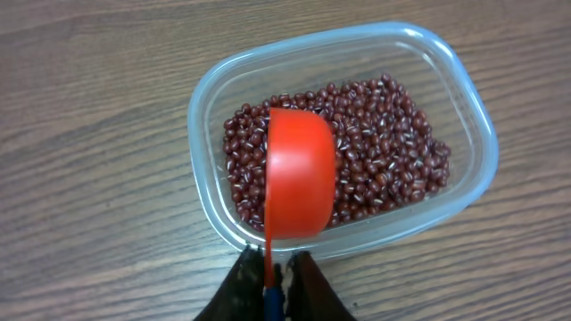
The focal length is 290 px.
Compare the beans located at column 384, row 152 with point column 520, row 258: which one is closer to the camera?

the beans located at column 384, row 152

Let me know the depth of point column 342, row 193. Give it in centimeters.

17.3 cm

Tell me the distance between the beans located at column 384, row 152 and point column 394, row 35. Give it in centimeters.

7.0 cm

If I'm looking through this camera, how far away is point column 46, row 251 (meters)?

0.198 m

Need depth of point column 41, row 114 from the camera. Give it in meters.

0.226 m

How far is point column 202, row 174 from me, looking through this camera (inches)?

5.6 in

